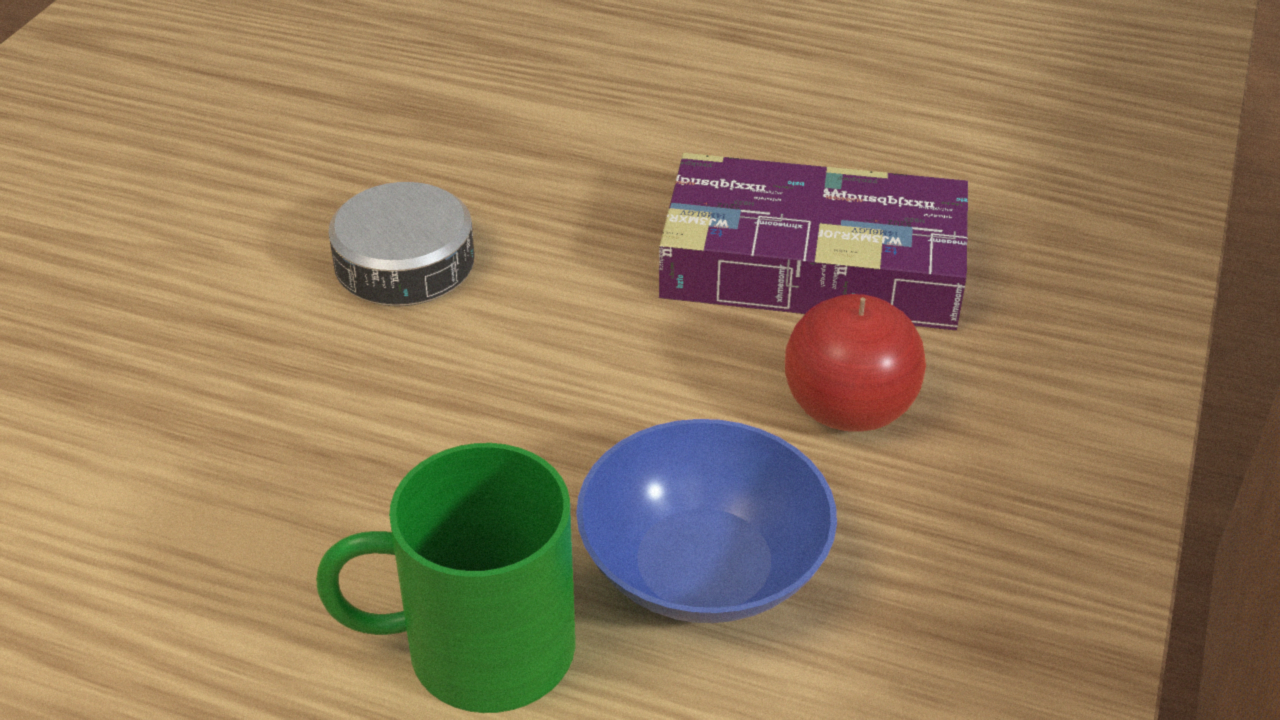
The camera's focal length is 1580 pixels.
**Question:** How far away from the viewer does the mug located at (474, 615) sit? (in centimeters) Format: JSON
**Answer:** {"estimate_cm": 67.5}

**Question:** How far away from the viewer does the bowl located at (706, 519) sit? (in centimeters) Format: JSON
**Answer:** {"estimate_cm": 80.6}

**Question:** How far away from the viewer does the can located at (402, 243) sit? (in centimeters) Format: JSON
**Answer:** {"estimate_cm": 92.3}

**Question:** How far away from the viewer does the box located at (814, 238) sit? (in centimeters) Format: JSON
**Answer:** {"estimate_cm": 91.8}

**Question:** How far away from the viewer does the spot at pixel (415, 136) sit? (in centimeters) Format: JSON
**Answer:** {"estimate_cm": 106.7}

